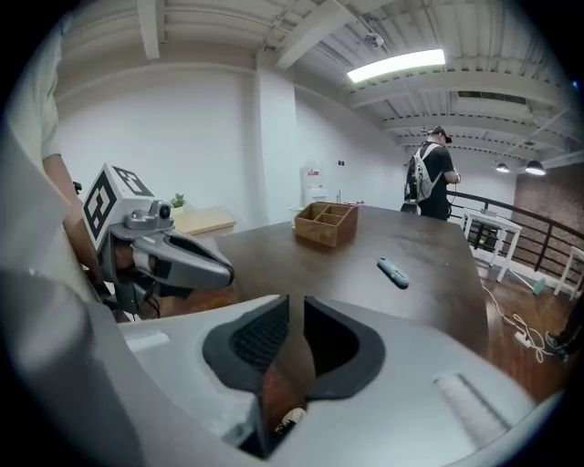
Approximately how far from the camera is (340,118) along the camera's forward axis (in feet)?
7.565

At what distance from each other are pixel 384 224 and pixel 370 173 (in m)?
3.447

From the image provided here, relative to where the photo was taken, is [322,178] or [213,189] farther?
[322,178]

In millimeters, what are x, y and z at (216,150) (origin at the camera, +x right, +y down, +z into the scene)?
(-929, -979, 1402)

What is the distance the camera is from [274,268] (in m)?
0.338

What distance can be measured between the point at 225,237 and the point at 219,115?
1.729 m

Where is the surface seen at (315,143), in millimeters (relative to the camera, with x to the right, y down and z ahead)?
(374, -1519, 2152)

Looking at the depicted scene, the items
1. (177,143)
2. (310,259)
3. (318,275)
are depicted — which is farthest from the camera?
(177,143)

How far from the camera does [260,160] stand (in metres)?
1.584

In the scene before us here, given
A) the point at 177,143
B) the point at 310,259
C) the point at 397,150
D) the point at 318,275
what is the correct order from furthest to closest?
1. the point at 397,150
2. the point at 177,143
3. the point at 310,259
4. the point at 318,275

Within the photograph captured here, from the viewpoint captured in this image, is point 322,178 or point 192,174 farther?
point 322,178

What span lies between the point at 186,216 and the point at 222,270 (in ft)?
4.305

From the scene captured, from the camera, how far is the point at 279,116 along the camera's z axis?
1.469m

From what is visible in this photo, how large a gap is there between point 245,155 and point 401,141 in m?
5.958

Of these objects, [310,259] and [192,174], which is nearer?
[310,259]

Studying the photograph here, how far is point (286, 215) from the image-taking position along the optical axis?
6.301 feet

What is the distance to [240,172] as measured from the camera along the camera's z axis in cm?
164.8

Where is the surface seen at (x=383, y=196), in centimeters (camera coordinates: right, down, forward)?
(291.0, -111.5, 394.3)

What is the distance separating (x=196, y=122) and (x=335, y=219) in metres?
1.897

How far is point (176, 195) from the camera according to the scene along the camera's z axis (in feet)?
3.869

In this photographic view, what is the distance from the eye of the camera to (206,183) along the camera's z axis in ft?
4.774

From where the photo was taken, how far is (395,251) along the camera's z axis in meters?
0.376

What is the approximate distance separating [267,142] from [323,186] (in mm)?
1089
